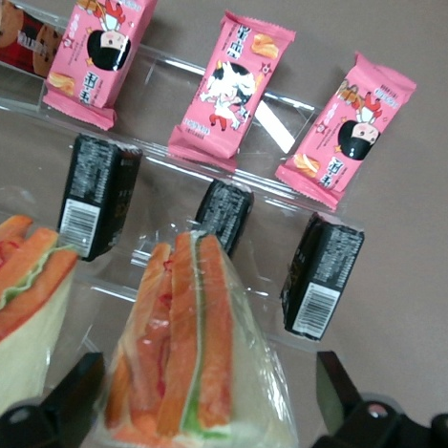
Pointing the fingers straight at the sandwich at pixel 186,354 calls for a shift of one centimetre to the left and one centimetre up.
